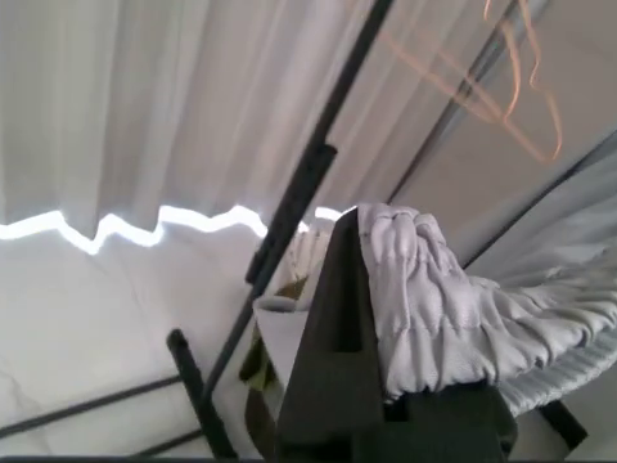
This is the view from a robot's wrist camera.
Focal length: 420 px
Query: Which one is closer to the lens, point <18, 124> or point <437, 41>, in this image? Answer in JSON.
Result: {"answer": "point <18, 124>"}
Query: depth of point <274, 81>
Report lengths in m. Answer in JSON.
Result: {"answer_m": 1.25}
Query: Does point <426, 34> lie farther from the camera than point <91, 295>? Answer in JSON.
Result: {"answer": true}
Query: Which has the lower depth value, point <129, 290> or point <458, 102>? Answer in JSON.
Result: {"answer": "point <129, 290>"}
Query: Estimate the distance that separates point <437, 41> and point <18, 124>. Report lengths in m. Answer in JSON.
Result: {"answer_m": 1.27}
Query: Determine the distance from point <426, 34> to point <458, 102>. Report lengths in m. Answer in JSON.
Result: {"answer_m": 0.27}
